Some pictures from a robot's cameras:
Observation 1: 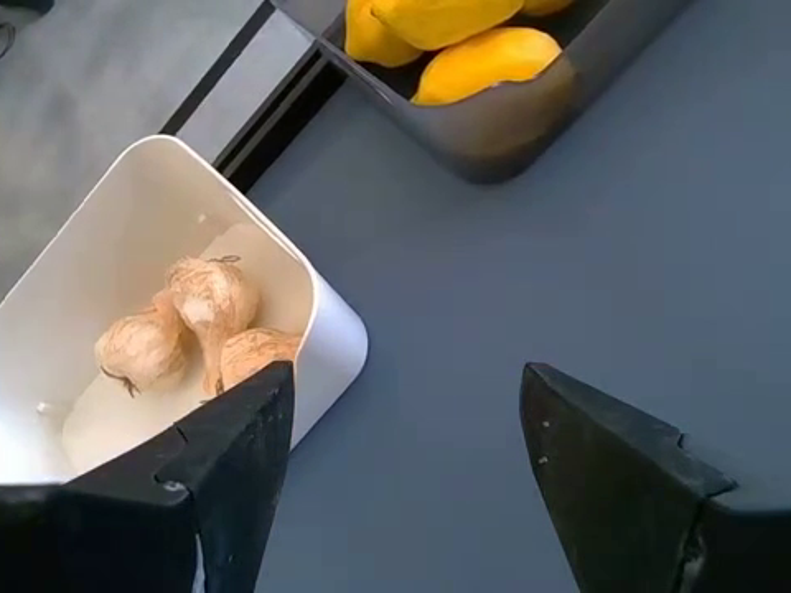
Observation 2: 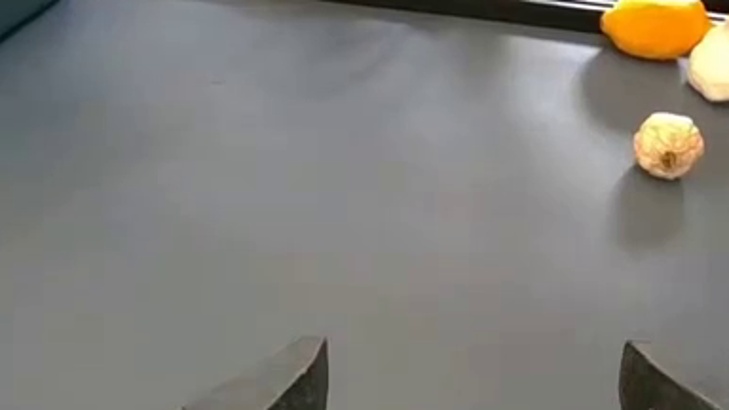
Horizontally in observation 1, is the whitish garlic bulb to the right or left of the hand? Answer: left
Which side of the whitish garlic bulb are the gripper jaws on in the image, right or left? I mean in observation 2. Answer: left
